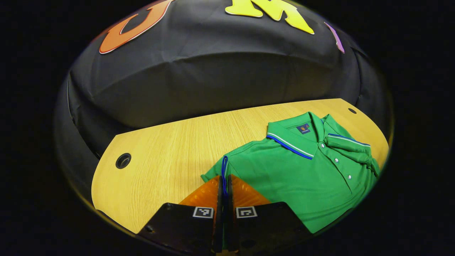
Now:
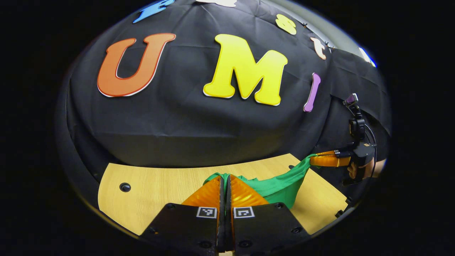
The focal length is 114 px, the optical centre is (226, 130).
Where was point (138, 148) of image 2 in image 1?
[145, 92]
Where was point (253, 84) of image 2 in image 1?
[279, 10]
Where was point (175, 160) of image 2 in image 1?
[203, 100]
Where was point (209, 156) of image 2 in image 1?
[256, 89]
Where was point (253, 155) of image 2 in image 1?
[310, 93]
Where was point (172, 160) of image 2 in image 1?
[198, 101]
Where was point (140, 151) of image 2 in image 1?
[148, 98]
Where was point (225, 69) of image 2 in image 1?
out of view
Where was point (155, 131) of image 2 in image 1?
[167, 59]
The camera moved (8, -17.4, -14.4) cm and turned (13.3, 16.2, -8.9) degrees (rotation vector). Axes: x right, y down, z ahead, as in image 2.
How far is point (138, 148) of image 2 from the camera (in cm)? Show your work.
In image 1: (145, 92)
Lens distortion: too large to triangulate
Depth by eye ≈ 32.7 cm
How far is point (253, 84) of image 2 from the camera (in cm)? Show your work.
In image 1: (279, 10)
Lens distortion: too large to triangulate
Depth by eye ≈ 38.7 cm
